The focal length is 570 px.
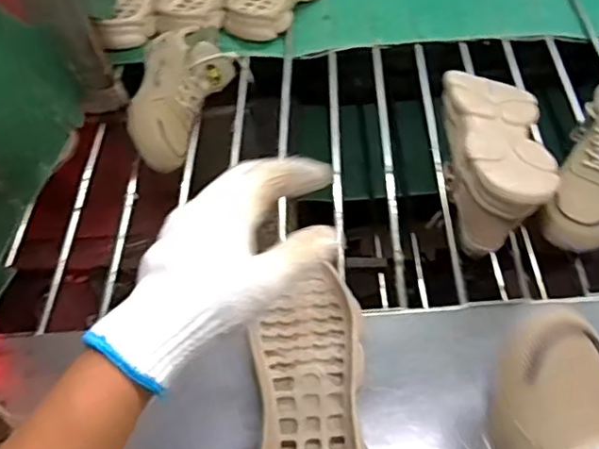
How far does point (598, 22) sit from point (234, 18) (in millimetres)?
602

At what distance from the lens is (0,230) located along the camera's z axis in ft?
2.37

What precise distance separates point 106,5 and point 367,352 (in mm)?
769

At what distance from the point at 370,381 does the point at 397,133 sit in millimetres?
754

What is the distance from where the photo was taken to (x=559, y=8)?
0.96m

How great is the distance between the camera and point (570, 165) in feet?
2.20

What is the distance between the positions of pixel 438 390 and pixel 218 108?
0.55 metres

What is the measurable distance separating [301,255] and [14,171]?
53.1 cm

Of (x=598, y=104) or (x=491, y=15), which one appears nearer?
(x=598, y=104)

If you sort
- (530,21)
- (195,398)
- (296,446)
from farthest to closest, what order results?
(195,398), (530,21), (296,446)

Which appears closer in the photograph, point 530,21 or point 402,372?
point 402,372

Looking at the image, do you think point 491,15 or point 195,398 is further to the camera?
point 195,398

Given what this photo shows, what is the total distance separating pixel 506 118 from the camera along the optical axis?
0.68 m

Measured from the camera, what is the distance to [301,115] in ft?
3.89

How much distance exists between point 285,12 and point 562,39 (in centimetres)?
45.9

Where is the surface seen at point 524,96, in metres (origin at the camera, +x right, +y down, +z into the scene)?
(0.296, -0.166, 0.732)

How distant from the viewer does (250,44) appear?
3.214 ft

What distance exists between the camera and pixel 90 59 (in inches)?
32.90

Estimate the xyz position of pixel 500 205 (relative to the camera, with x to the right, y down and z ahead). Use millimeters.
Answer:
(215, -20, 595)

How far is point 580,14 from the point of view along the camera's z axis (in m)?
0.94

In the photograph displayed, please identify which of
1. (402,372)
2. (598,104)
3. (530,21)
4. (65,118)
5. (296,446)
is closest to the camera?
(296,446)

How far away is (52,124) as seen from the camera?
2.671ft

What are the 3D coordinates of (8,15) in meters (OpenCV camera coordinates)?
(-0.364, -0.262, 0.764)
